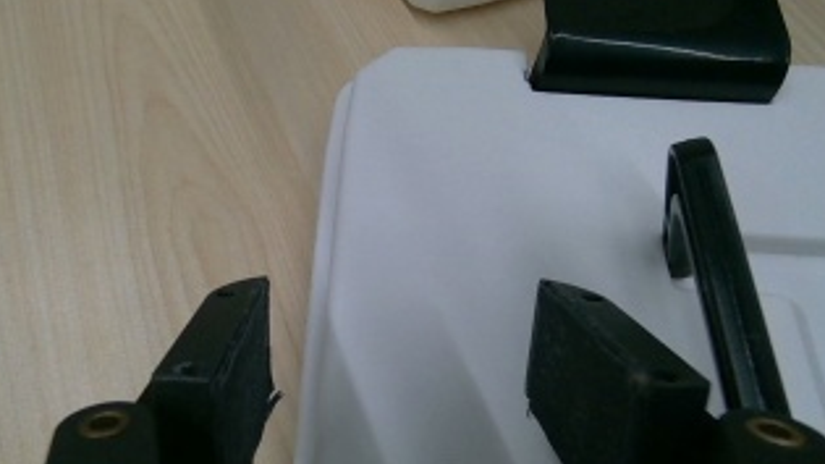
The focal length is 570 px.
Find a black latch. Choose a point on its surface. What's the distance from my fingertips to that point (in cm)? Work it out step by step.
Where the fingertips would meet: at (389, 310), depth ≈ 11.2 cm
Black latch: at (656, 38), depth ≈ 15.4 cm
Ahead = object depth - fingertip depth = 15.4 - 11.2 = 4.2 cm
Right of the fingertips ≈ 7.6 cm
Down from the fingertips ≈ -7.2 cm
Total distance = √(ahead² + right² + down²) = √(4.2² + 7.6² + (-7.2)²) = 11.3 cm
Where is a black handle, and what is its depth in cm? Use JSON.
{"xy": [713, 271], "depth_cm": 9.3}
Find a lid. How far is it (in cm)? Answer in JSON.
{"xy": [420, 357], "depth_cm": 12.8}
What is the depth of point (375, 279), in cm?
13.6
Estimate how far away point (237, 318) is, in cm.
8.6
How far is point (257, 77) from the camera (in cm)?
19.8
